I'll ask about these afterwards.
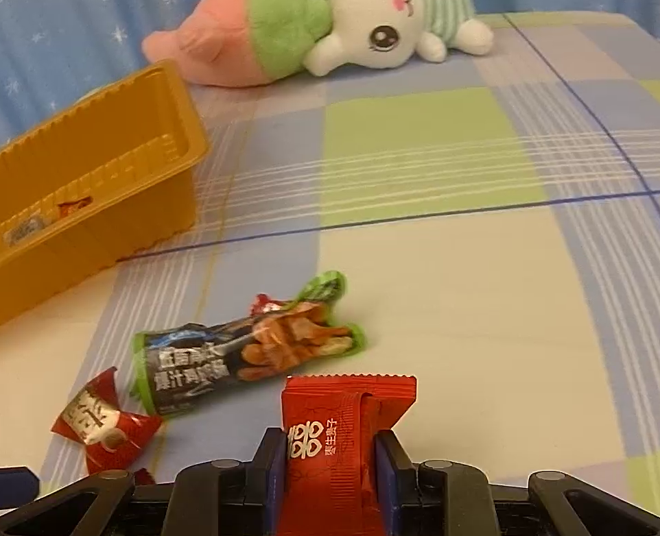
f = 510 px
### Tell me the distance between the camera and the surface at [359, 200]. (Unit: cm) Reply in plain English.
The estimated depth of the surface at [359, 200] from the camera is 34.8cm.

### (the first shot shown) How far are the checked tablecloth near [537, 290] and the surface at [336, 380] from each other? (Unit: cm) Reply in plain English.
The checked tablecloth near [537, 290] and the surface at [336, 380] are 15.6cm apart.

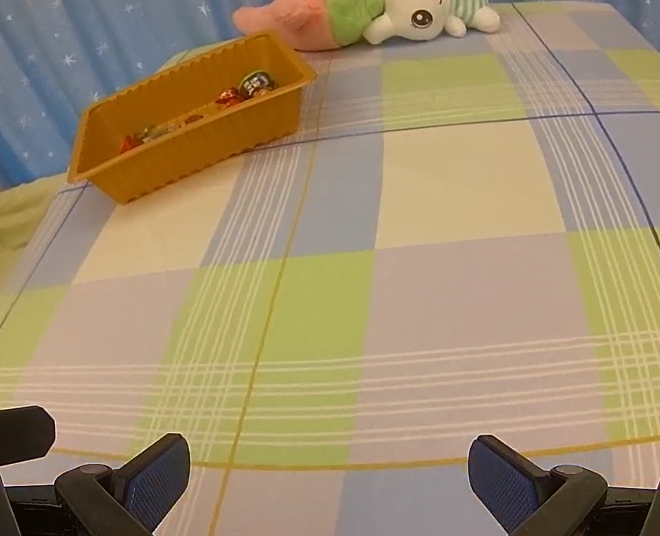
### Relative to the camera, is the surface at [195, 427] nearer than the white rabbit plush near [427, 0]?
yes

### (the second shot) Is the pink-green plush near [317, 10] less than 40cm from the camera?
no

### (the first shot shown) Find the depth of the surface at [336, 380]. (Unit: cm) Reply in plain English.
The distance between the camera and the surface at [336, 380] comes out to 15.2cm.

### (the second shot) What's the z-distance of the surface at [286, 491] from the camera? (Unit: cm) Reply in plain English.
The distance between the lens and the surface at [286, 491] is 27.1cm.

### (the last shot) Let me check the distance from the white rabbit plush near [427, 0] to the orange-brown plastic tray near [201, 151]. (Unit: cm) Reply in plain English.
The orange-brown plastic tray near [201, 151] lies at a distance from the white rabbit plush near [427, 0] of about 37.7cm.

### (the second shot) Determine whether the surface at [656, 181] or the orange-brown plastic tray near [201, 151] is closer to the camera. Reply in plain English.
Between the surface at [656, 181] and the orange-brown plastic tray near [201, 151], the one more in the foreground is the surface at [656, 181].

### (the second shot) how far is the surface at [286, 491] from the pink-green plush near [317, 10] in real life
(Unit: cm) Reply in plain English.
The distance separating the pink-green plush near [317, 10] and the surface at [286, 491] is roughly 59.9cm.

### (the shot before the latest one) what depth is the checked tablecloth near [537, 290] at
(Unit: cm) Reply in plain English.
Measured from the camera, the checked tablecloth near [537, 290] is 26.1cm away.

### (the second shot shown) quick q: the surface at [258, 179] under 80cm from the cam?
yes

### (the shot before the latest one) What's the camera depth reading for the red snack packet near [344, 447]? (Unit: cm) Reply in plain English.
From the lens, the red snack packet near [344, 447] is about 13.1cm away.

